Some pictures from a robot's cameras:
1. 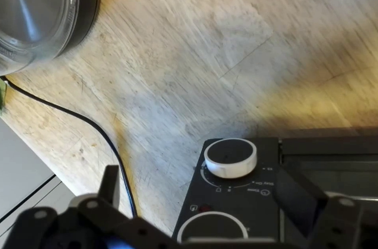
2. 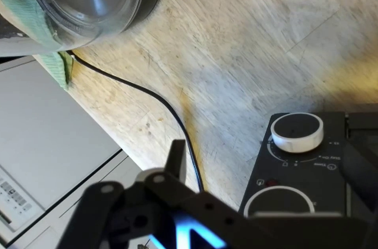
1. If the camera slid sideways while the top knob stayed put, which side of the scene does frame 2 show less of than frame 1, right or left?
right
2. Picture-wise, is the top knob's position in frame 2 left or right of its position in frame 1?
right
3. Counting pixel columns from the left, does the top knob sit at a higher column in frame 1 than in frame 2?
no
